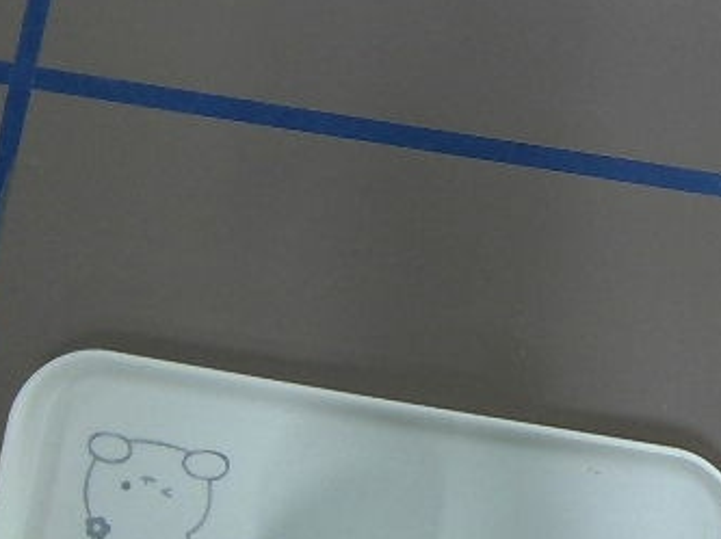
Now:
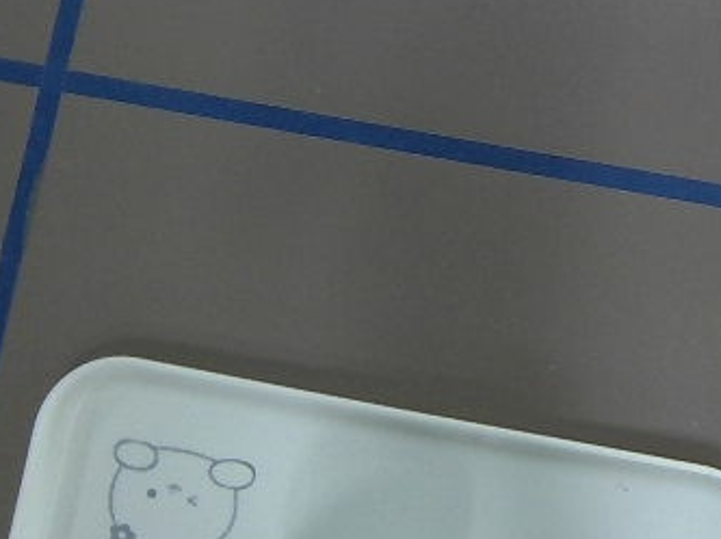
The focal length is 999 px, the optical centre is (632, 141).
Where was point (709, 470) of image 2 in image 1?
[679, 453]
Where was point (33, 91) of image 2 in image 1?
[2, 89]
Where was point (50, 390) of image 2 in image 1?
[24, 385]
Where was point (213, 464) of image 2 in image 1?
[186, 455]
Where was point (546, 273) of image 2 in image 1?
[515, 260]
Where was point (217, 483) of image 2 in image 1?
[191, 474]
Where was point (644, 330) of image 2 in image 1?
[613, 314]
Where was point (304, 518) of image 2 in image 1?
[278, 507]
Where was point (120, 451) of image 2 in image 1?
[94, 444]
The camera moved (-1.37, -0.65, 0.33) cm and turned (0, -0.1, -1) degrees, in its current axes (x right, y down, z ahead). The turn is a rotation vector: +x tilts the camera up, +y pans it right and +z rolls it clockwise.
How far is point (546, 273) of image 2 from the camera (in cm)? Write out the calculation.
In image 1: (515, 260)
Lens distortion: small
Corrected for the turn = (515, 260) rotated by (0, 0.1, 1) degrees = (515, 258)
Shift in x = 515 − 546 = -31 px
Pixels from centre = 515 − 632 = -117 px
Depth = (focal length × move right − pixels from centre × move ahead) / shift = (999 × (-1.37) − (-117) × 0.33) / (-31) = (-1368.63 − (-38.61)) / (-31) = -1330.02 / (-31) = 42.9 cm
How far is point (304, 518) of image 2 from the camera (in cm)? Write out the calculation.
In image 1: (278, 507)
Lens distortion: small
Corrected for the turn = (278, 507) rotated by (0, 0.1, 1) degrees = (274, 501)
Shift in x = 274 − 304 = -30 px
Pixels from centre = 274 − 632 = -358 px
Depth = (focal length × move right − pixels from centre × move ahead) / shift = (999 × (-1.37) − (-358) × 0.33) / (-30) = (-1368.63 − (-118.14)) / (-30) = -1250.49 / (-30) = 41.7 cm
